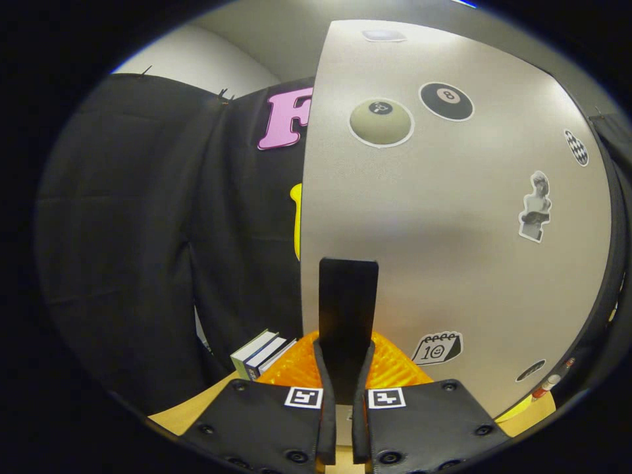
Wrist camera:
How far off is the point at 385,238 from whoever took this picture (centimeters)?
In camera coordinates, the point at 385,238 has a depth of 13 cm.
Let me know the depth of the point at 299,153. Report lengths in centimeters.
The depth of the point at 299,153 is 81 cm.
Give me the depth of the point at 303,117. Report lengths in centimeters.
From the lens, the point at 303,117 is about 80 cm away.
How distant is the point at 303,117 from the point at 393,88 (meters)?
The 3D distance between the point at 393,88 and the point at 303,117 comes to 0.83 m.
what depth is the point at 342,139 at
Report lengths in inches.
The point at 342,139 sits 5 in from the camera.
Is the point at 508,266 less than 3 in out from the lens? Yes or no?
No
